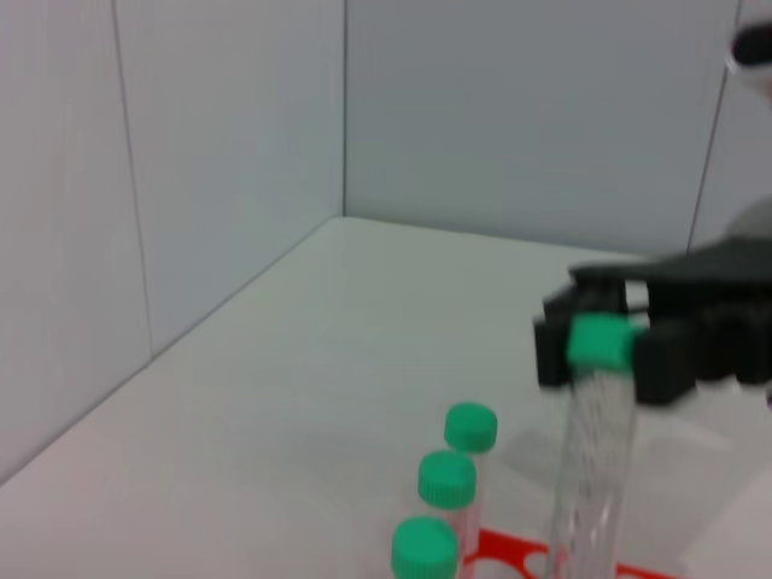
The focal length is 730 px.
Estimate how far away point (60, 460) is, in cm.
43.5
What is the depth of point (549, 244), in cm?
79.6
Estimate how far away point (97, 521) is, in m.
0.392
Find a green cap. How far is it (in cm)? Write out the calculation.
Pixel: (425, 545)
Opposite edges: (392, 547), (457, 547)
Size in pixels = 457 - 392 = 65 px
Actual size ≈ 2.0 cm
Distance = focal length × actual size / size in pixels = 730 × 2.0 / 65 = 22.5 cm
